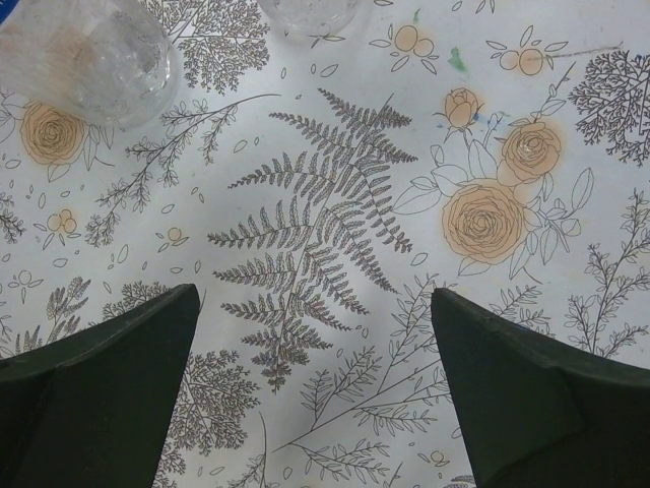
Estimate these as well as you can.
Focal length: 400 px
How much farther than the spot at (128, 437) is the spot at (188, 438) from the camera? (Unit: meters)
Roughly 0.118 m farther from the camera.
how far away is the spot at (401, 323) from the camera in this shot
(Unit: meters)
I'd estimate 0.201 m.
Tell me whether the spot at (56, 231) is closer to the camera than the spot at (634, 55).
no
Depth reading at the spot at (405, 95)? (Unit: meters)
0.198 m or so.
